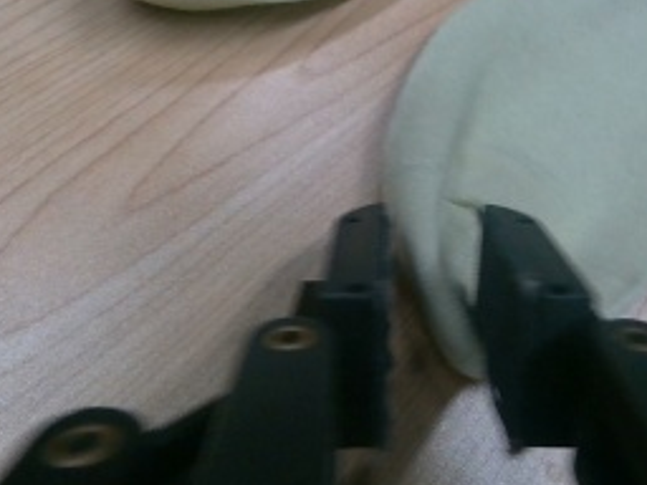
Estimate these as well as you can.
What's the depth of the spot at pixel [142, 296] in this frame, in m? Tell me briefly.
That's 0.108 meters.

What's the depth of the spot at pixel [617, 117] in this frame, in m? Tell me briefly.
That's 0.130 meters.

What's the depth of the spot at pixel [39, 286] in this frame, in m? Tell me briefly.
That's 0.107 meters.

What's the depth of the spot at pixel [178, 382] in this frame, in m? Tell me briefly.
That's 0.102 meters.

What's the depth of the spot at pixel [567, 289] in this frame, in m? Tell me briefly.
That's 0.071 meters.

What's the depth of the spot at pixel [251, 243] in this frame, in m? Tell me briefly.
That's 0.113 meters.

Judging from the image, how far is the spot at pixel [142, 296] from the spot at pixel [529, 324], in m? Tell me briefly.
Somewhere around 0.072 meters.

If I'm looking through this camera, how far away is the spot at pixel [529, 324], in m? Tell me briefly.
Close to 0.070 meters.

